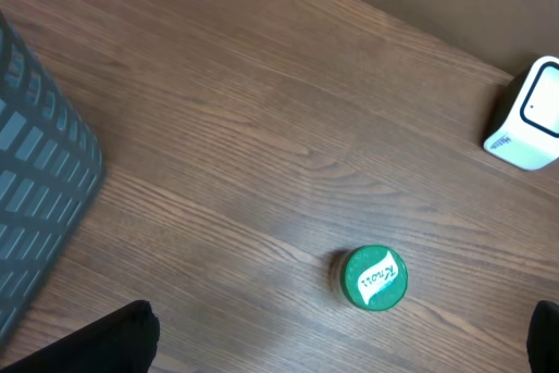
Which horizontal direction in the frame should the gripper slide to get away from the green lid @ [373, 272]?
Left.

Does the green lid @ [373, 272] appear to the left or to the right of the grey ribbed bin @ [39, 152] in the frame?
Right.

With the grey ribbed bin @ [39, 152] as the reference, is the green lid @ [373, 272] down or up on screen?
Down.

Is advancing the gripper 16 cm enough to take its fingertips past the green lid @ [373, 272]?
No.

